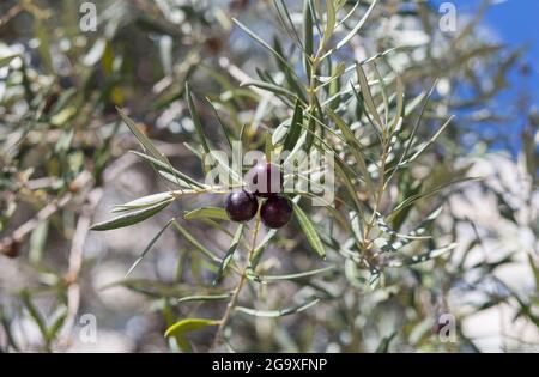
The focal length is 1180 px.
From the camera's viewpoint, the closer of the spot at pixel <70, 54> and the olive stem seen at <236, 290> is the olive stem seen at <236, 290>.
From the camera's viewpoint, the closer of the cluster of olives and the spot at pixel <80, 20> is the cluster of olives.
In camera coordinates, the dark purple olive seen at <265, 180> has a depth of 50.3 centimetres.
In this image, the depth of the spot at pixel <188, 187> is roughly 50.5 centimetres.
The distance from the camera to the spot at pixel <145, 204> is 50.0 centimetres.
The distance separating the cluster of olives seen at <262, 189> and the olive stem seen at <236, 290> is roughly 7.5 centimetres.
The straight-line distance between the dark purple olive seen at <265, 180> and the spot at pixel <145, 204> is 5.2 centimetres.
